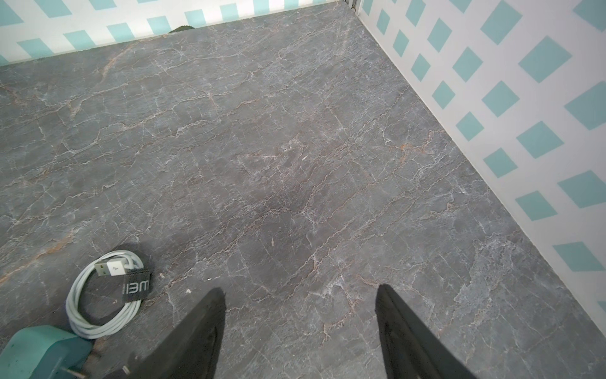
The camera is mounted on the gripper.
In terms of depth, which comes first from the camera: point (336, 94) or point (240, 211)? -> Point (240, 211).
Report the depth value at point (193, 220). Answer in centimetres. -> 22.3 cm.
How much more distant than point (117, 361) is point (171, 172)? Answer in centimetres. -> 6.9 cm.
